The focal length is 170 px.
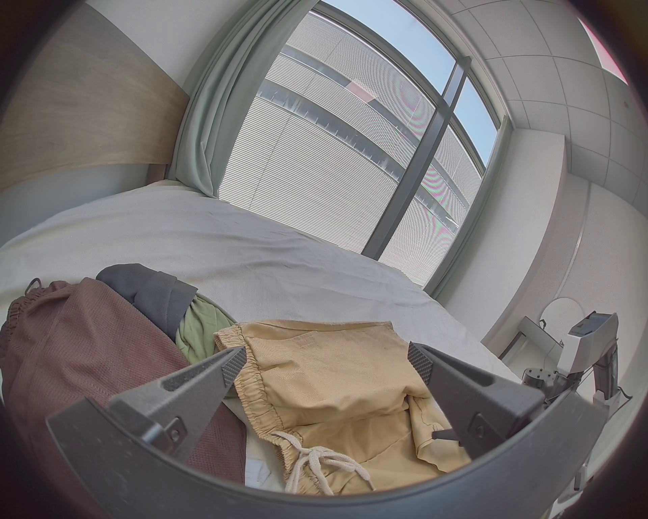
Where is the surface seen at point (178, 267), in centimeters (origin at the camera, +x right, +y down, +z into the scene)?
(-28.3, 1.4, 28.1)

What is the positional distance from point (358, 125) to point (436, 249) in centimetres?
150.2

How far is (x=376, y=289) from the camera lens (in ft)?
2.502

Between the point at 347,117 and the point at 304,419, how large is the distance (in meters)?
1.445

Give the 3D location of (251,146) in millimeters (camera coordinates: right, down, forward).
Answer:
(-425, -673, 884)

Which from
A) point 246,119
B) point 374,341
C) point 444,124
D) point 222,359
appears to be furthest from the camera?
point 444,124

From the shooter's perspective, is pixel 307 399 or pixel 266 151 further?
pixel 266 151

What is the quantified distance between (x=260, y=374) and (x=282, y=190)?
3.648 ft

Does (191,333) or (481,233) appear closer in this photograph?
(191,333)

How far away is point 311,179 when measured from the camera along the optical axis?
1124 mm

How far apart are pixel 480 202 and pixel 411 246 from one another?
103.8 centimetres

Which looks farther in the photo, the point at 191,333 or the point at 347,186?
the point at 347,186

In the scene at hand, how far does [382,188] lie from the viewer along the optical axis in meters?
1.367

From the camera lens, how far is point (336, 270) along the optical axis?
745mm

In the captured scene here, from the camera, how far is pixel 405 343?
442mm

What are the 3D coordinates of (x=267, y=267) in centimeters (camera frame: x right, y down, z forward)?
(-15.6, 2.1, 47.7)

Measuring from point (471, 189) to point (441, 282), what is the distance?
1.180 meters

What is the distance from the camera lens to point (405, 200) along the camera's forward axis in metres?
1.330

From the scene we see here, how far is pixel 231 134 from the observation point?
2.446ft

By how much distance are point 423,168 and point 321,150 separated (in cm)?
86.7

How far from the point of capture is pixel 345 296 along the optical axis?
21.98 inches

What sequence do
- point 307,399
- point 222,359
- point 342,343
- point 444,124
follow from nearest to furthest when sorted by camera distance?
point 222,359 → point 307,399 → point 342,343 → point 444,124

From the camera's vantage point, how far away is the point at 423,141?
1245mm
